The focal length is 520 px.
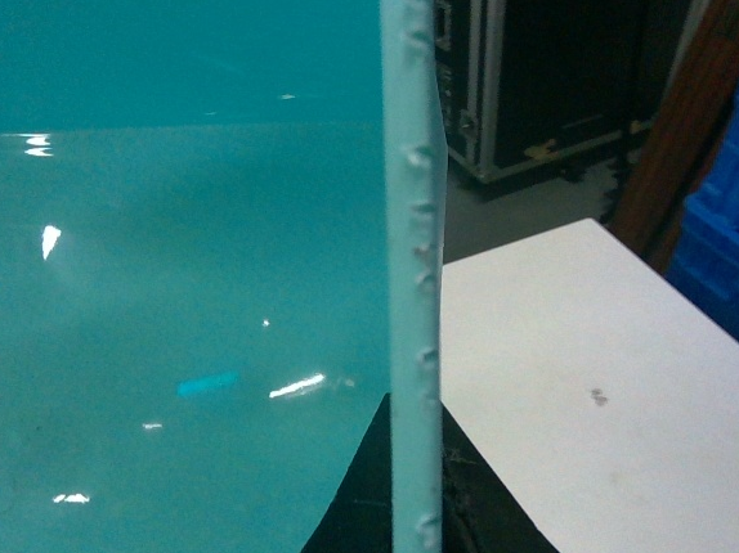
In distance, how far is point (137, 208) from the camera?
0.537ft

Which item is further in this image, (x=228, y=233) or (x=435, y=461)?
(x=228, y=233)

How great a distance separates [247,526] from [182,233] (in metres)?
0.095

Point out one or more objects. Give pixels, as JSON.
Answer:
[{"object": "black flight case", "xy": [546, 64]}]

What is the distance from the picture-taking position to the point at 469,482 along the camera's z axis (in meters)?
0.075

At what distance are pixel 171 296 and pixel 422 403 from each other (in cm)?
12.2

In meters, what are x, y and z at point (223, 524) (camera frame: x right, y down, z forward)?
(-0.045, 0.077, 0.156)

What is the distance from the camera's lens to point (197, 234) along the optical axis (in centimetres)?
16.5

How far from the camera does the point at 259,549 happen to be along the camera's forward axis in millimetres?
156

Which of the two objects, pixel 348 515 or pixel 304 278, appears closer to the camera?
pixel 348 515

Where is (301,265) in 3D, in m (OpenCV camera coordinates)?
(-0.021, -0.003, 0.163)

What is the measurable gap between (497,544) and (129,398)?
139mm

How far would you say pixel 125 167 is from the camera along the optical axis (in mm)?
163

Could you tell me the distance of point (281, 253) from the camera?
0.535ft

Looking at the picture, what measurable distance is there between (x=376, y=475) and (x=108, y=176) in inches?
5.39

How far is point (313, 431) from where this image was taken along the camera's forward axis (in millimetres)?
157

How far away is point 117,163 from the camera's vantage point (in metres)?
0.164

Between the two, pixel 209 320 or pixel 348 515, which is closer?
pixel 348 515
